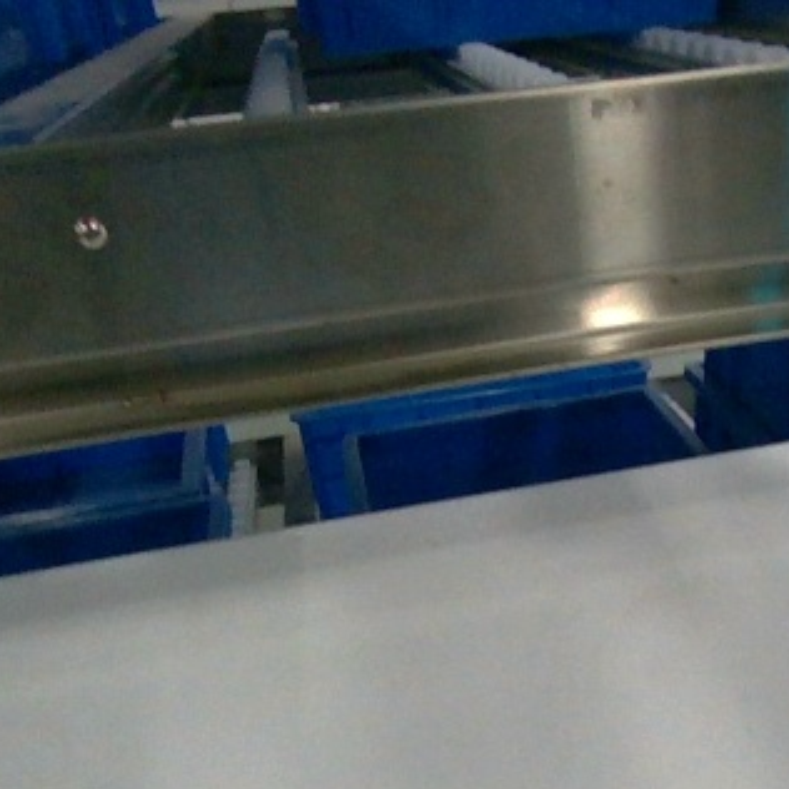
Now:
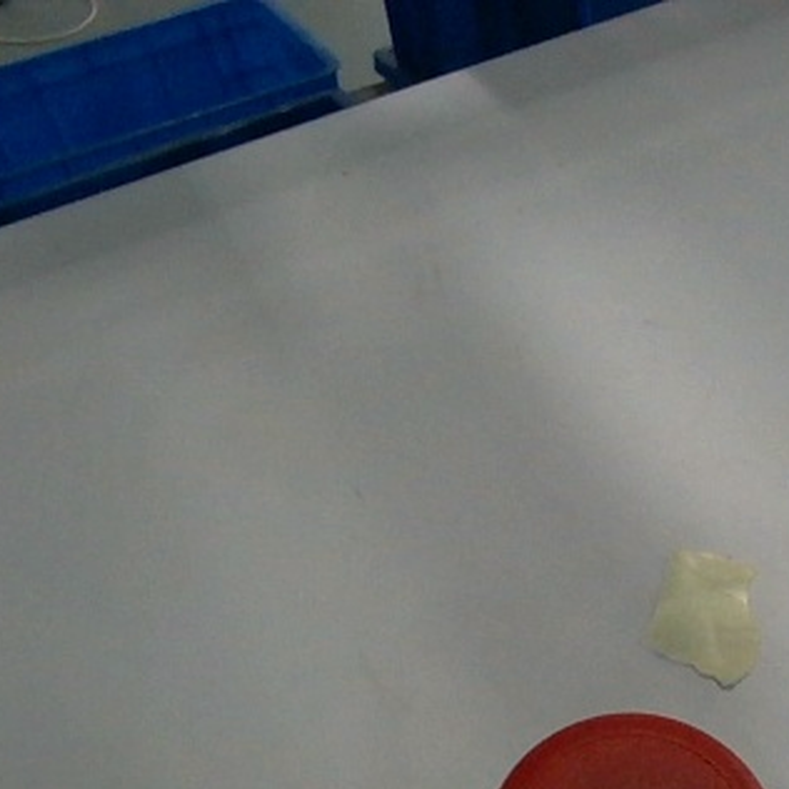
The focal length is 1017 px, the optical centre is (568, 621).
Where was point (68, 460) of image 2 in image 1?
[541, 668]
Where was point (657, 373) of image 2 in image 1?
out of view
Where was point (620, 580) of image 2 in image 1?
out of view
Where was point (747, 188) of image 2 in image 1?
out of view
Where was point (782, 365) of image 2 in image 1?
out of view
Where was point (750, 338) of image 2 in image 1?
out of view
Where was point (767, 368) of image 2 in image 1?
out of view
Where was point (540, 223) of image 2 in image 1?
out of view
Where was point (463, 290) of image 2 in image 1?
out of view
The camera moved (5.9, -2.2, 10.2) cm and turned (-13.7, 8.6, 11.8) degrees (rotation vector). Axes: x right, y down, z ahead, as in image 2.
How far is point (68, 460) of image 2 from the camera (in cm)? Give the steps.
In image 1: (541, 668)
Lens distortion: small
With the camera's turn undone = (541, 668) rotated by (13.7, -8.6, -11.8) degrees = (370, 443)
Shift in x = 370 − 68 = 302 px
Pixels from centre = 370 − 568 = -198 px
Depth = (focal length × move right − pixels from centre × move ahead) / shift = (1017 × 5.9 − (-198) × 10.2) / 302 = (6000.3 − (-2019.6)) / 302 = 8019.9 / 302 = 26.6 cm
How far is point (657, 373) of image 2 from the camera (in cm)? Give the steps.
In image 1: out of view, so can't triangulate
Estimated depth ≈ 27.4 cm
